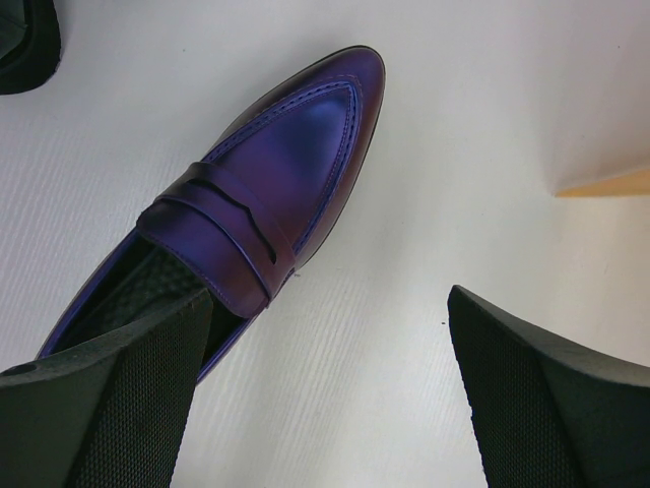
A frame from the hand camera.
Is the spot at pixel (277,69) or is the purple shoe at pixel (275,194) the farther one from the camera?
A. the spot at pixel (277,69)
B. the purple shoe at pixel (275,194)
A. the spot at pixel (277,69)
